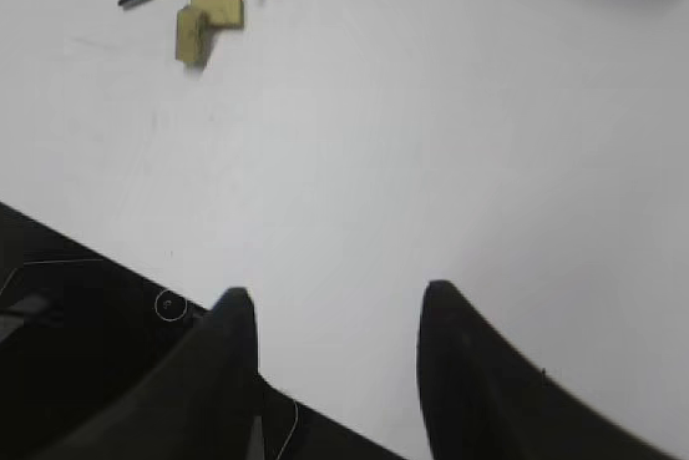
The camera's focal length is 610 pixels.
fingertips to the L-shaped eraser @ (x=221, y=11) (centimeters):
32.1
